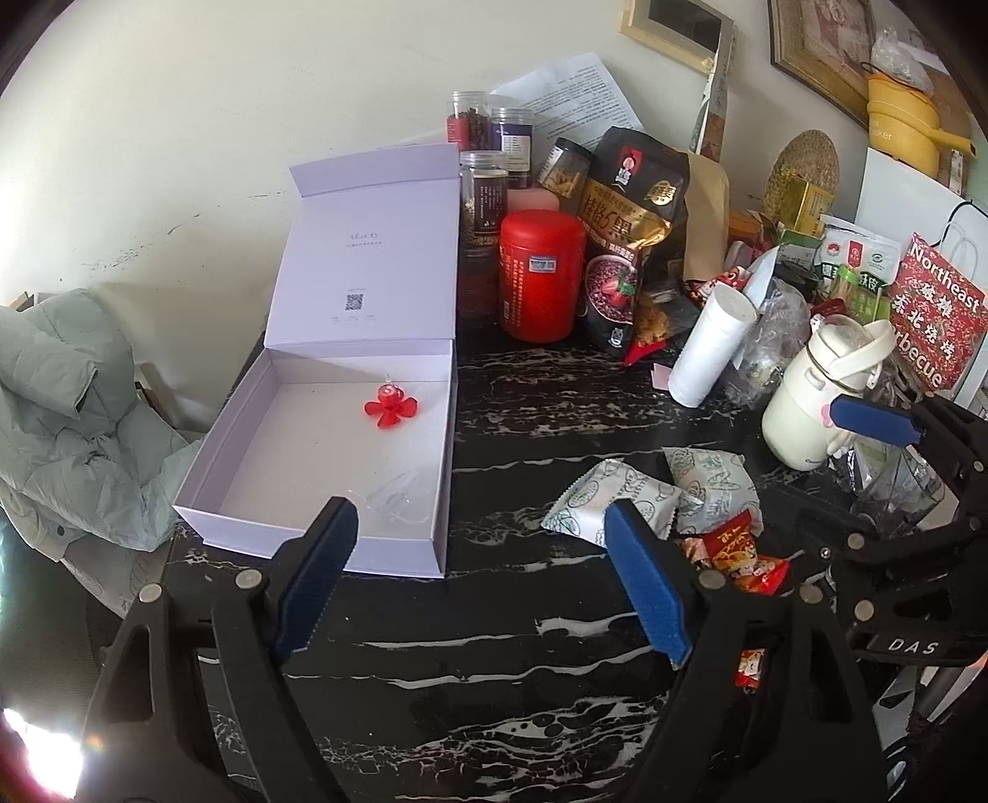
- Tell me if the red canister would slide into a 5 centimeters opening without touching the sides.
Options: Yes | No
- No
- how far the red canister located at column 543, row 243 from the lavender box located at column 362, row 316
Options: 116 centimeters | 38 centimeters | 66 centimeters | 21 centimeters
- 21 centimeters
